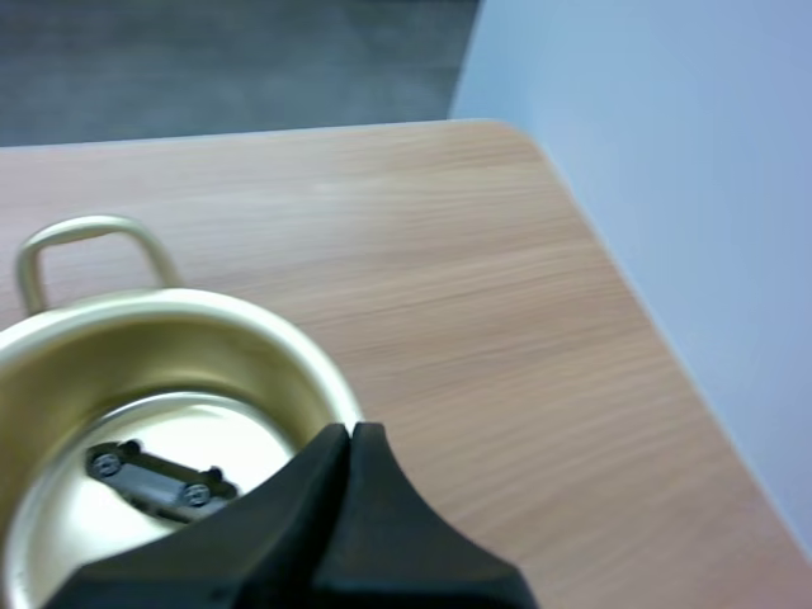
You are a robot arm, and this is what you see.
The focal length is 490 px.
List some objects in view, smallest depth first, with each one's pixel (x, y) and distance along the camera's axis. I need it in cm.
black metal part: [156, 486], 20.5 cm
gold metal pot: [203, 379], 23.3 cm

